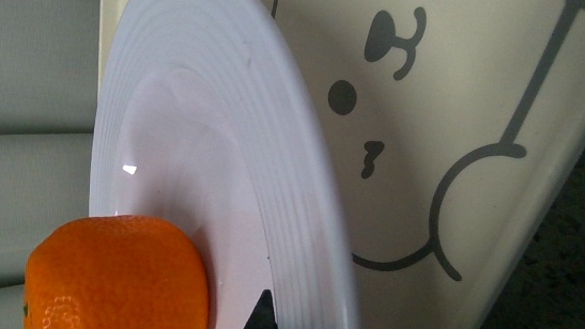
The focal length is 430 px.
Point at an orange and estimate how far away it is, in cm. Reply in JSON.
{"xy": [117, 307], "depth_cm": 13.8}
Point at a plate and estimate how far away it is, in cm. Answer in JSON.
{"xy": [209, 143], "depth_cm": 15.1}
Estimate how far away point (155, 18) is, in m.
0.14
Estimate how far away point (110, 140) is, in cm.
22.3
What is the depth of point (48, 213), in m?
0.34
